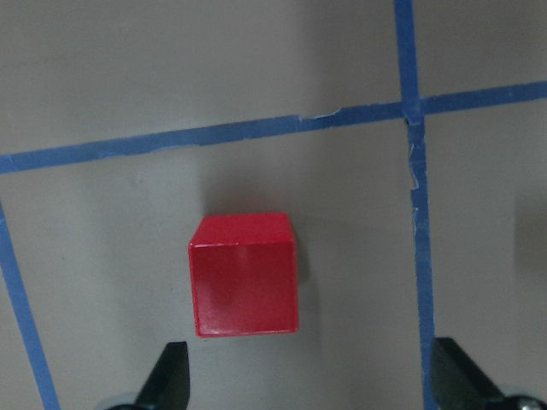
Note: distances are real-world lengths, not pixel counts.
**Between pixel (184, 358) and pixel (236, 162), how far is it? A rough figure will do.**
11 centimeters

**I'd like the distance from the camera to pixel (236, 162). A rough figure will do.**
22 centimeters

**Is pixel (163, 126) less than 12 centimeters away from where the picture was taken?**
No

